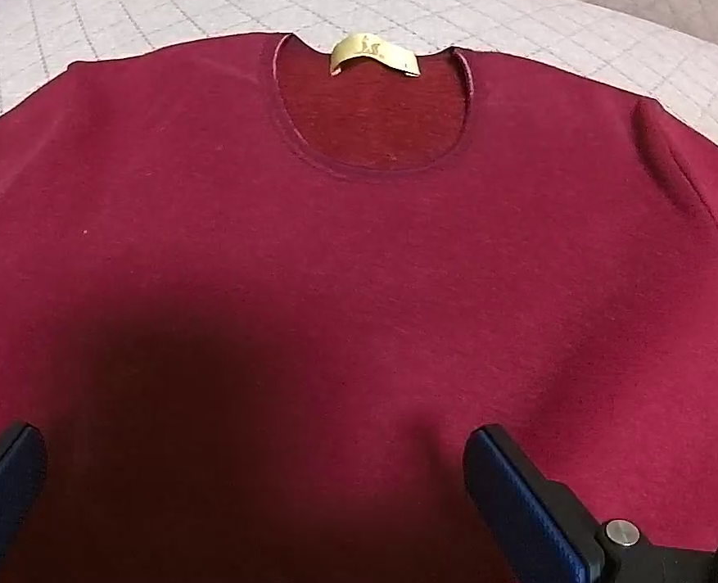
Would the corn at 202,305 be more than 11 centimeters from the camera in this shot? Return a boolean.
can't see any corn
Please give distance of the spot at 85,291 from the spot at 56,179. In cm, please. Leave out the unit.
6
Report the depth value at the spot at 484,289. In cm, please. Leave out the unit.
17
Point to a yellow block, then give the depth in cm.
yellow block not found
How far are the red sweater at 324,291 and the spot at 144,490 from each other? In cm, please. Leave out the unit.
8
